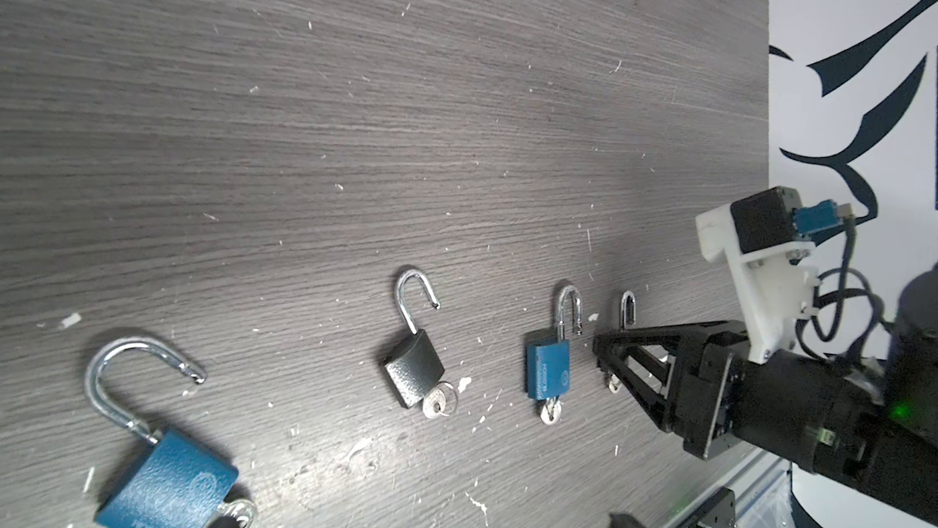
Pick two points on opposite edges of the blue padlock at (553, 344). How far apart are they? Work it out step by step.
Physical size ≈ 8.1 cm
Endpoints: (540, 401), (567, 285)
Size in pixels = sqrt((567 - 540)^2 + (401 - 285)^2) = 119 px
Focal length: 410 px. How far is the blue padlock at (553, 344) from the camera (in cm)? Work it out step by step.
Depth = focal length * physical size / size in pixels = 410 * 8.1 / 119 = 27.9 cm
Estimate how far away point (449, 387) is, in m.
0.250
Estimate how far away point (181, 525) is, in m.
0.162
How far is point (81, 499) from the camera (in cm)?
15.6
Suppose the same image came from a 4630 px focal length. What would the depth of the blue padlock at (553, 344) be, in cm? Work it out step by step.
Depth = focal length * physical size / size in pixels = 4630 * 8.1 / 119 = 315.2 cm
